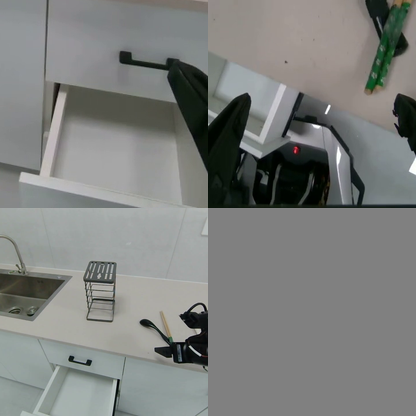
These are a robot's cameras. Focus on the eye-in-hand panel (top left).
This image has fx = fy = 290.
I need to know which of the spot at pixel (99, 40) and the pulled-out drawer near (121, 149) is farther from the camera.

pulled-out drawer near (121, 149)

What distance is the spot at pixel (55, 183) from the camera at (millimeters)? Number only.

484

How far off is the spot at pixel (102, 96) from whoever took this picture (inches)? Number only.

33.0

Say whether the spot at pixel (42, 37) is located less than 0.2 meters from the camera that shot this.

No

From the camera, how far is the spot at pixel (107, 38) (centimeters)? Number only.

52.0

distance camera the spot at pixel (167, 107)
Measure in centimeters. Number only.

86.0

